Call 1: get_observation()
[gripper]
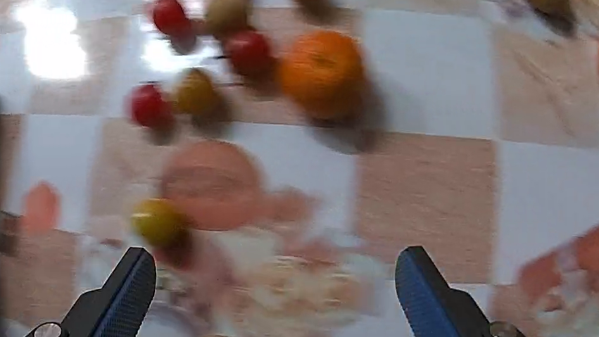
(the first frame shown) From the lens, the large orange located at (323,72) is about 14.7 centimetres away.
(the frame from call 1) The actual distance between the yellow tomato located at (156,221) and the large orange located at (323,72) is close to 9.2 centimetres.
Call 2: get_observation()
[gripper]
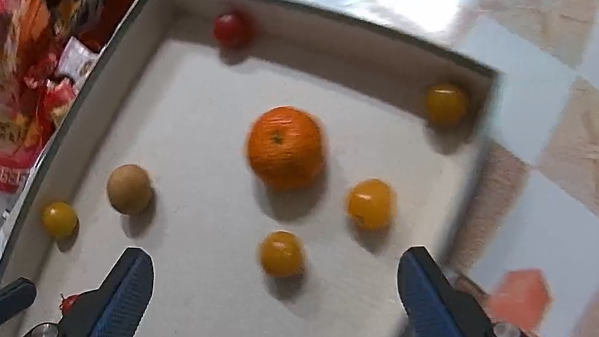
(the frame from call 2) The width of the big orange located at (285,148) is 3.5 centimetres.
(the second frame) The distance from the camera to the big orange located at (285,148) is 16.4 centimetres.
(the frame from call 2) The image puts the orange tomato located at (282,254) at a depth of 16.0 centimetres.
